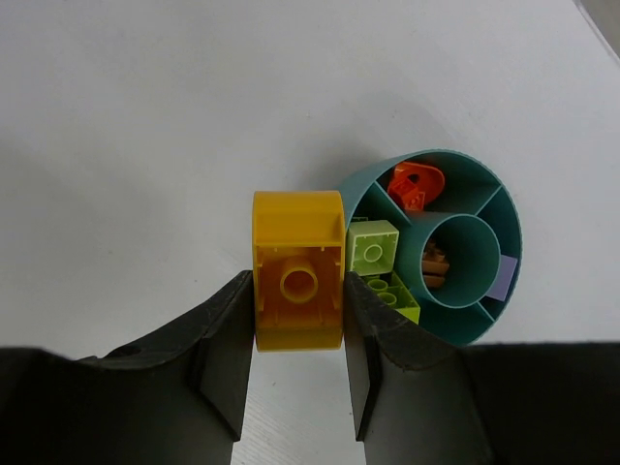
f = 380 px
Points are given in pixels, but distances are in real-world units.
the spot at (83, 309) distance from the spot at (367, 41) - 32.6 centimeters
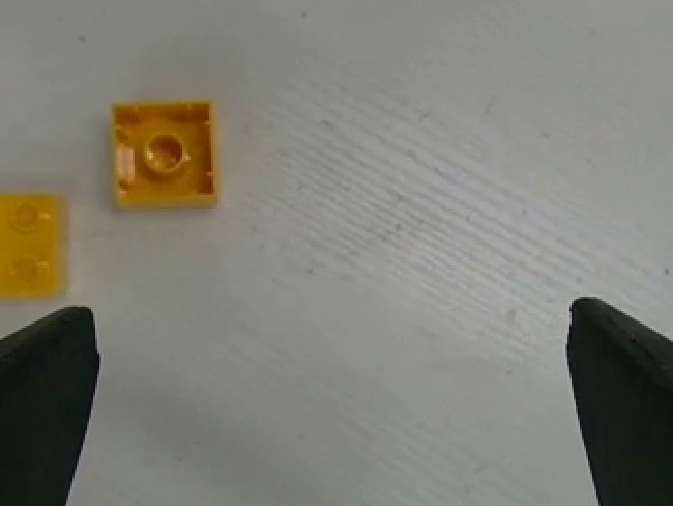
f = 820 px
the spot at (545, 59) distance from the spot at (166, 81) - 13.6 centimeters
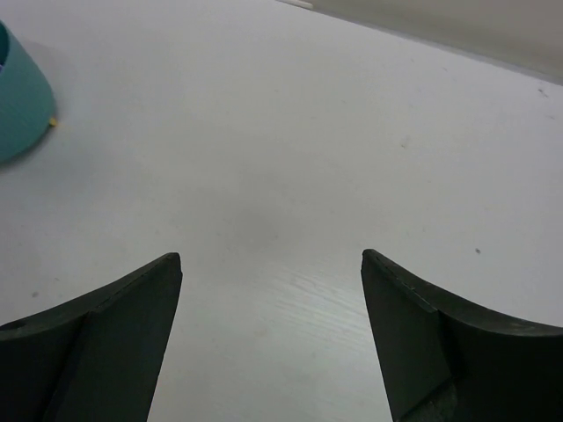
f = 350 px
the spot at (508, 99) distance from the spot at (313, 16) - 28.6 centimeters
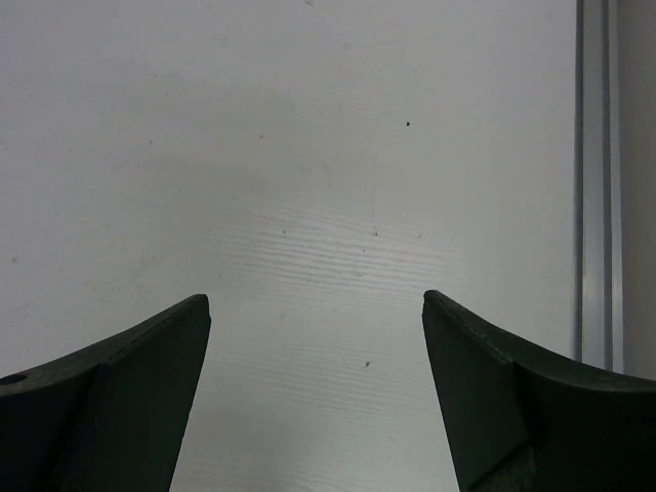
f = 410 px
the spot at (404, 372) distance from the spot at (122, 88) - 32.1 centimeters
